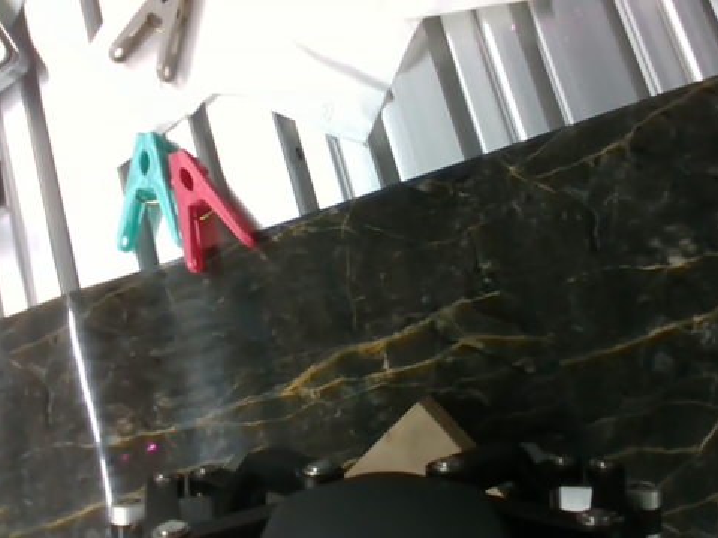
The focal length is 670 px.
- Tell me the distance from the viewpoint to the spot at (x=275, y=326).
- 30.6 centimetres.
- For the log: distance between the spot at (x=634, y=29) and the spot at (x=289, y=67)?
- 15.8 centimetres.
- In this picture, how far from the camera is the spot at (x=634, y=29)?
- 29.6 centimetres.
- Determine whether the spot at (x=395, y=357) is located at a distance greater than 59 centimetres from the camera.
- No.
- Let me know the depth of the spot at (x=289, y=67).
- 31.8 centimetres.
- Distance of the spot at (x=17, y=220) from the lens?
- 33.9 centimetres.
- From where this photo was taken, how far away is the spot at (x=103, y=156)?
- 33.4 centimetres.
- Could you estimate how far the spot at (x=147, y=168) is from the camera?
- 32.1 centimetres.
